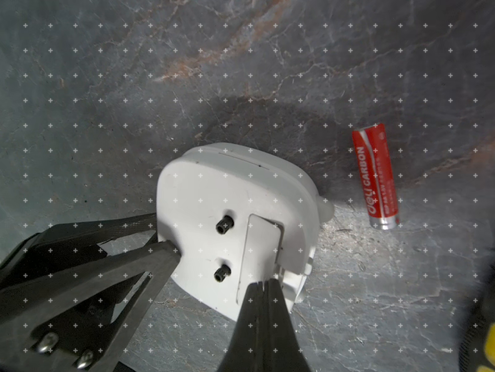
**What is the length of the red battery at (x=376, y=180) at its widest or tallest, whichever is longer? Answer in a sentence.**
I'd guess 47 millimetres.

